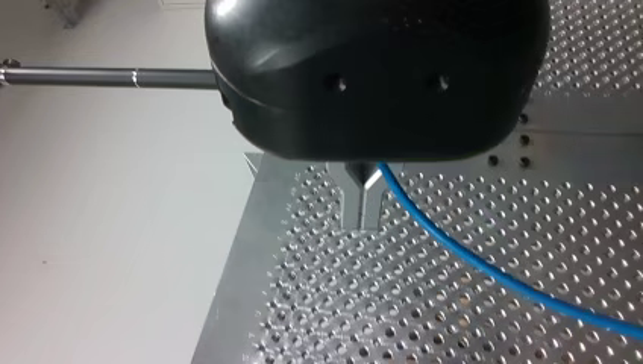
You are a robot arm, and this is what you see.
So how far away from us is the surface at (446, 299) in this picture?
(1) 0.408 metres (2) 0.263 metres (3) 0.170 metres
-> 1
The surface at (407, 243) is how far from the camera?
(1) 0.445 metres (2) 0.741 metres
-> 1
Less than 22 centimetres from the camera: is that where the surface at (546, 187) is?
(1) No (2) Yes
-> 1
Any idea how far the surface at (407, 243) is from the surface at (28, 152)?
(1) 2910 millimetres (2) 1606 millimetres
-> 2
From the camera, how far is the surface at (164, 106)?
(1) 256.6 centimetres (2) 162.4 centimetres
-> 2
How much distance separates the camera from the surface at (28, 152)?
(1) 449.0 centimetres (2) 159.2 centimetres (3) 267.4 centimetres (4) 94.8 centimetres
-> 2
